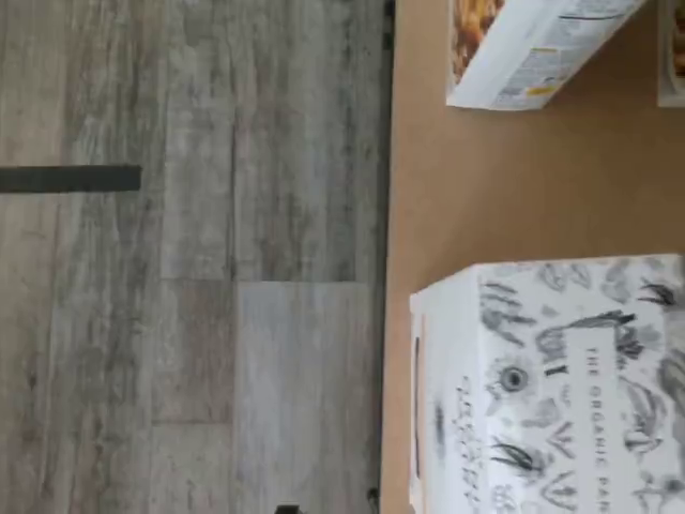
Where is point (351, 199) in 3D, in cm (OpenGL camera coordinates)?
(0.0, 4.9, -45.9)

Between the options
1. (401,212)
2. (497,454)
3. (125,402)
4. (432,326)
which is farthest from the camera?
(125,402)

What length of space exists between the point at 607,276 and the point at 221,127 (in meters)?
0.331

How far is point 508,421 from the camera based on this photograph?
191 mm

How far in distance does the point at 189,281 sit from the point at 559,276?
307 millimetres

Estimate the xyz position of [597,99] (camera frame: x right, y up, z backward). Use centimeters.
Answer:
(14.8, 10.2, -39.0)

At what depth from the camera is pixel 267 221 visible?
0.455 metres

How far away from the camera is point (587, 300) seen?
19.4cm

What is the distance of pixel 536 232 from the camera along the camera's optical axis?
383 mm

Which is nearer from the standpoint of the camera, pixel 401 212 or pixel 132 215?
pixel 401 212

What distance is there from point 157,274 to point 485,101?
0.806 ft

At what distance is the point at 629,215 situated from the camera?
384 mm

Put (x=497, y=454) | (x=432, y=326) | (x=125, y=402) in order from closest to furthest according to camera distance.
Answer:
1. (x=497, y=454)
2. (x=432, y=326)
3. (x=125, y=402)

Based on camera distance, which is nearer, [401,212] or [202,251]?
[401,212]

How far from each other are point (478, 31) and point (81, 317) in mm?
316

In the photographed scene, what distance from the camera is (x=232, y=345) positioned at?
1.460 feet

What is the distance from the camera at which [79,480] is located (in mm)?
432

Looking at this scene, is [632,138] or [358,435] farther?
[358,435]

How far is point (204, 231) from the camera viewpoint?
45.2 centimetres

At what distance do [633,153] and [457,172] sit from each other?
0.105 meters

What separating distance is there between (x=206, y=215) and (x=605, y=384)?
32.5 centimetres

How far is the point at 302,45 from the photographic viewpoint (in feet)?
1.538

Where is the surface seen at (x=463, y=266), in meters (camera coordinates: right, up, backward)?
(0.066, 0.002, -0.381)
